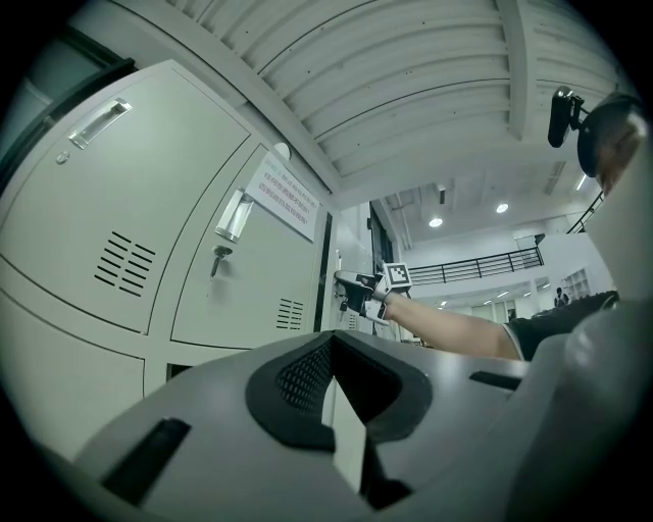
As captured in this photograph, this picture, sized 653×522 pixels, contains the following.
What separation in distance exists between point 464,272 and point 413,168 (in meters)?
6.429

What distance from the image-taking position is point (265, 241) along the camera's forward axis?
0.972 ft

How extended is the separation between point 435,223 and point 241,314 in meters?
6.670

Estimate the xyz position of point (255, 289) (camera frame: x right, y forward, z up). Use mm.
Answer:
(-130, 260, -58)

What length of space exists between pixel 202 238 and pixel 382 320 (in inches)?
15.65

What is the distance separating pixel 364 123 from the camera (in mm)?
1048

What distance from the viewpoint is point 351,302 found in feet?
1.356

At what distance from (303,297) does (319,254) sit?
140 mm

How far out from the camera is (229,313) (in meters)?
0.211

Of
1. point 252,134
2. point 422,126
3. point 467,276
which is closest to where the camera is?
point 252,134

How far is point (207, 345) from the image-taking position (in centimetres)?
17.2

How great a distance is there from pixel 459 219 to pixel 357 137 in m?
5.904

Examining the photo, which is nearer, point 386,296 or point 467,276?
point 386,296

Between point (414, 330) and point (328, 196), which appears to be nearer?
point (414, 330)

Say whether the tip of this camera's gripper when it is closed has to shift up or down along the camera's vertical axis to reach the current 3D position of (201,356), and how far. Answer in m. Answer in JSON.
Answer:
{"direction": "down", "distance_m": 0.088}

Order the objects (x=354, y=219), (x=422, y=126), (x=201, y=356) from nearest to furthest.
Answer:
1. (x=201, y=356)
2. (x=422, y=126)
3. (x=354, y=219)

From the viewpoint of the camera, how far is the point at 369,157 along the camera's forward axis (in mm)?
1329

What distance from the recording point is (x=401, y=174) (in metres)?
1.177

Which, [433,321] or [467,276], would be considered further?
[467,276]

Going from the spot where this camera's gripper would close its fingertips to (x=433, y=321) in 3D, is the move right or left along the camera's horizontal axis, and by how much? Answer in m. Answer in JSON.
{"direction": "right", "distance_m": 0.235}

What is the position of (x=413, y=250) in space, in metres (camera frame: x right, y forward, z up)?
(3.903, 6.486, 0.292)

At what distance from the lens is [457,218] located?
4694 mm

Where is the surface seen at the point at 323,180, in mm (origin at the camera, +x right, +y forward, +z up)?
(-37, 1433, 749)

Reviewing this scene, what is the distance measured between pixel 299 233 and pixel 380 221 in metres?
5.357

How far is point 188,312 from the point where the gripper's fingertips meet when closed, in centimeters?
20.6

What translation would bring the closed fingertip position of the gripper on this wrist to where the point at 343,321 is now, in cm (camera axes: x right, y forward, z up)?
(4.5, 38.6, -16.6)

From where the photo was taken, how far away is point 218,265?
8.37 inches
